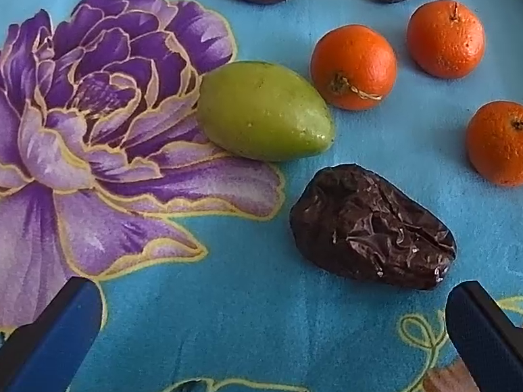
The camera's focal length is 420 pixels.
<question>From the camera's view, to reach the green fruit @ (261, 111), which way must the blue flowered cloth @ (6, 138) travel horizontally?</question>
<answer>right</answer>
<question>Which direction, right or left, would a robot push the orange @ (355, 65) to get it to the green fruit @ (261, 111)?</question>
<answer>left</answer>
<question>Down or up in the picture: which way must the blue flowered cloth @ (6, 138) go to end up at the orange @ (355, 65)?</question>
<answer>up</answer>
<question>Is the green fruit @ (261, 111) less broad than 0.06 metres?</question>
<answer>yes</answer>
